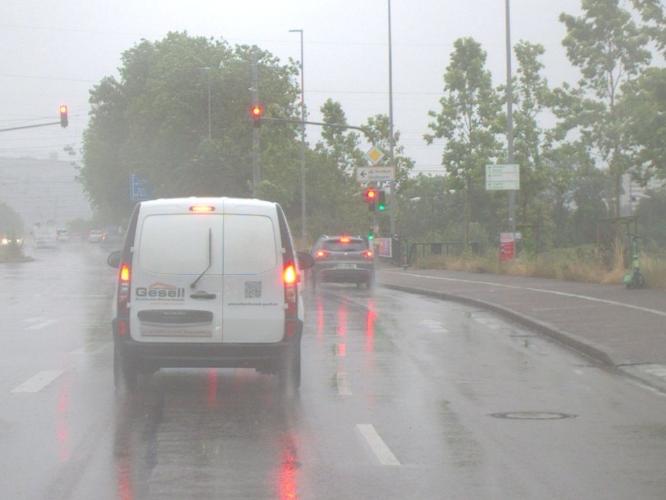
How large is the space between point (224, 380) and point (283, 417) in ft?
2.00

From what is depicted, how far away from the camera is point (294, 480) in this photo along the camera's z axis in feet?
63.3

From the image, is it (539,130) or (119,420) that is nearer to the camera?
(119,420)

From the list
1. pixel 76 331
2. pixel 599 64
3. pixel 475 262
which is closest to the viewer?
pixel 76 331

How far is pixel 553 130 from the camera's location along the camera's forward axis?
7068 centimetres

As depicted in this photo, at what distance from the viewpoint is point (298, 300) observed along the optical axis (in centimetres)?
1935

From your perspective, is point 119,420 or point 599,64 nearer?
point 119,420

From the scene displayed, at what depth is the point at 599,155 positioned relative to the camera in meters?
57.2

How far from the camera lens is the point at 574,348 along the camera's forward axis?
94.4ft

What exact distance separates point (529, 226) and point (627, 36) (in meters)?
10.3

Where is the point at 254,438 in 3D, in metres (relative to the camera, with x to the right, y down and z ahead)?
(-0.69, 1.65, 19.32)

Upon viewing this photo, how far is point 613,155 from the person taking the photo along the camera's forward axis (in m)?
57.2

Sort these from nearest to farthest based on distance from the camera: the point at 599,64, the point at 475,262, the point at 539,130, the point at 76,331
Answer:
1. the point at 76,331
2. the point at 599,64
3. the point at 539,130
4. the point at 475,262

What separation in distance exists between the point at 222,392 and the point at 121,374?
3.59 feet

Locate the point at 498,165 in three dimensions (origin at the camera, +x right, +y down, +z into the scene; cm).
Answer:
(523, -267, 6997)

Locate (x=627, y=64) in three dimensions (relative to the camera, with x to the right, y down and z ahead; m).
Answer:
(7.59, -4.74, 56.78)

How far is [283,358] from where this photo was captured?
19.3 meters

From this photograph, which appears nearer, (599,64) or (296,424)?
(296,424)

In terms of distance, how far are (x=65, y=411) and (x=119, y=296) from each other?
5.28 ft

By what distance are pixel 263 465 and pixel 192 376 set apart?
1.00 meters

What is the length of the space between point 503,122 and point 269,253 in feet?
168

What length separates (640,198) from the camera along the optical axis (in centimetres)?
5672

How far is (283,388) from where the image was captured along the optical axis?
19467 mm
